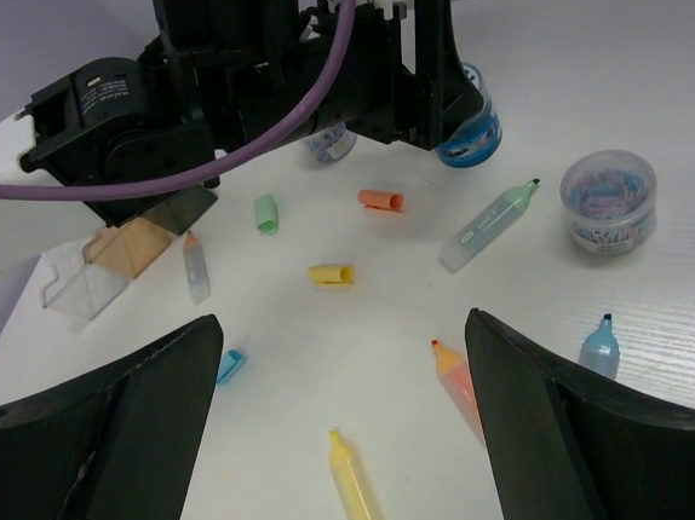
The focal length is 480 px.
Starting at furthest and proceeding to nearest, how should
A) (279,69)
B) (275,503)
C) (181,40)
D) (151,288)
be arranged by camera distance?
1. (151,288)
2. (275,503)
3. (279,69)
4. (181,40)

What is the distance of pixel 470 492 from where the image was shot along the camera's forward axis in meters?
0.329

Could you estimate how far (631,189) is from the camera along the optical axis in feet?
1.028

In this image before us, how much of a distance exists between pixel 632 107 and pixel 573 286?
163 millimetres

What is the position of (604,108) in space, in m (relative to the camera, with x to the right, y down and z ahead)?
(0.217, -0.128, 0.395)

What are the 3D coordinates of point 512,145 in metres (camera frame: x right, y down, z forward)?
(0.148, -0.103, 0.425)

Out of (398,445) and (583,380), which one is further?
(398,445)

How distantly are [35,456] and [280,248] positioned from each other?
45.5cm

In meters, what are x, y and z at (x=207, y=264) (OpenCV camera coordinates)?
(-0.164, 0.005, 0.565)

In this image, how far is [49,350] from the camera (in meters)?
0.658

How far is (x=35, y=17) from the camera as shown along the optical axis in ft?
2.467

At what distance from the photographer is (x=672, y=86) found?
0.374 meters

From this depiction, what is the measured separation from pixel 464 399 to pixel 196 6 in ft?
0.993

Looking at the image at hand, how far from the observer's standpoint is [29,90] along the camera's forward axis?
0.756 m

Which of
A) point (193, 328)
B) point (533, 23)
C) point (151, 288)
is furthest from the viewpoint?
point (151, 288)

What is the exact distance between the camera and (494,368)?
116 mm

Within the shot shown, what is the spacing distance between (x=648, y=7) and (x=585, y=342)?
1.022 feet

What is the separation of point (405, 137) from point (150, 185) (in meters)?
0.175

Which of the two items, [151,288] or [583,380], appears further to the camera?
[151,288]

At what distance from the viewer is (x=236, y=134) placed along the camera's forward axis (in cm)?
27.5

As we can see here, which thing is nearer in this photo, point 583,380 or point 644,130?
point 583,380

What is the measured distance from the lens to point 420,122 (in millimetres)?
331

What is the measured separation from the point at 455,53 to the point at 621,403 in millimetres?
283
